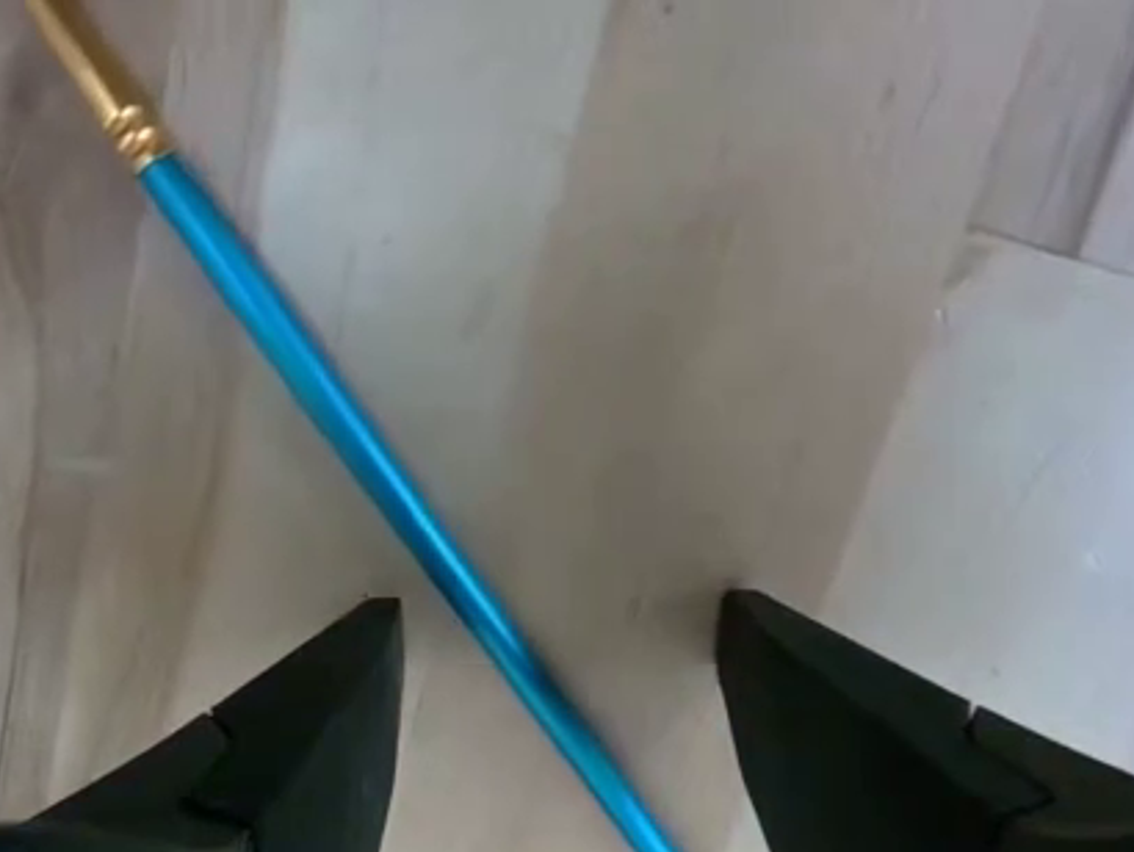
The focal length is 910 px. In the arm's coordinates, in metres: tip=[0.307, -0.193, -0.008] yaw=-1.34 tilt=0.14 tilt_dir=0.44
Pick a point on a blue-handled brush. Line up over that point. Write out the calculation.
Blue-handled brush: at (117, 98)
Where the gripper would land: (580, 634)
Offset right in the image ≈ -0.051 m
Offset up in the image ≈ 0.061 m
Image right, in the arm's axes = (cos(yaw), sin(yaw)) = (cos(-1.34), sin(-1.34)) = (0.229, -0.973)
Image up, in the arm's axes = (-sin(yaw), cos(yaw)) = (0.973, 0.229)
Move = offset right × image right + offset up × image up = -0.051 × (0.229, -0.973) + 0.061 × (0.973, 0.229) = (0.048, 0.064) m
Goal = tip + move = (0.307, -0.193) + (0.048, 0.064) = (0.355, -0.129) m
Distance to move = √(0.048² + 0.064²) = 0.080 m
Lined up to begin with (within 0.02 m)? 0.080 ≥ 0.02, so no
